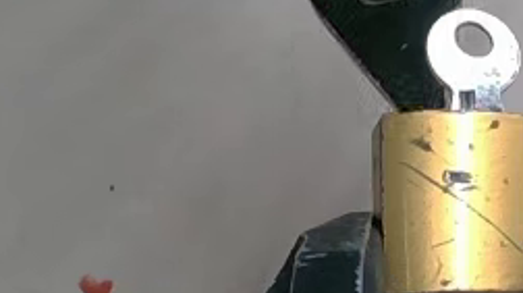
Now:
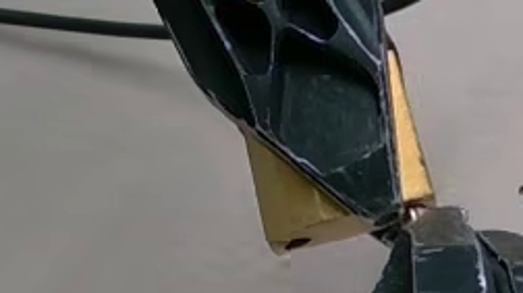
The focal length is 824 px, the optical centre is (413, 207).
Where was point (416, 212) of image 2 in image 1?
moved
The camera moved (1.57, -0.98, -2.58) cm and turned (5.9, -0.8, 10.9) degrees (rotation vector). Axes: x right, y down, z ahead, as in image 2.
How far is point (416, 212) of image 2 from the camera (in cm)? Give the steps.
Match in image 1: it moved, so can't triangulate
Estimated depth ≈ 10.9 cm
